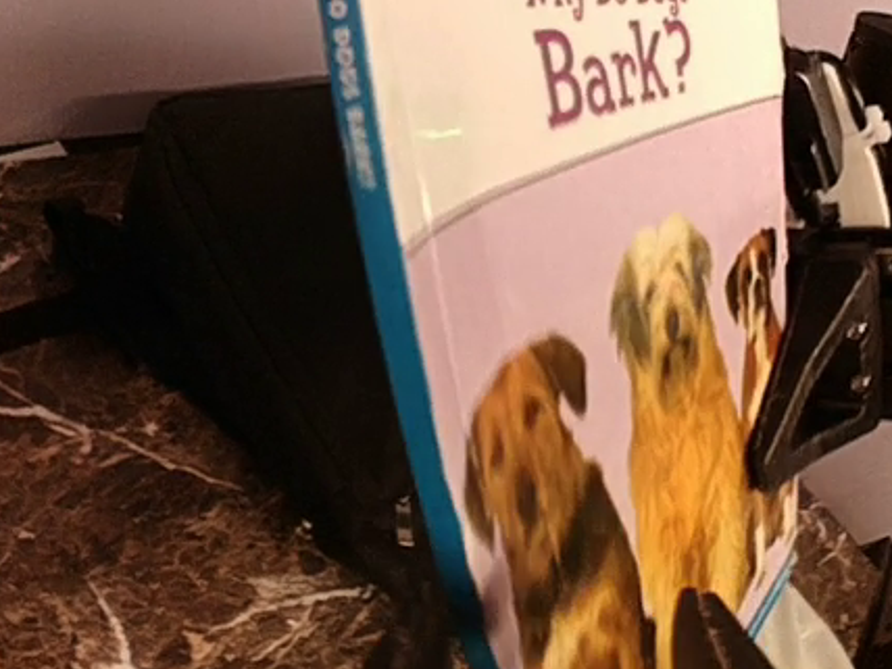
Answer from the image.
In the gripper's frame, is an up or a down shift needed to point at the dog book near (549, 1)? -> up
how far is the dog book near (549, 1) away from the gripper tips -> 3.7 inches
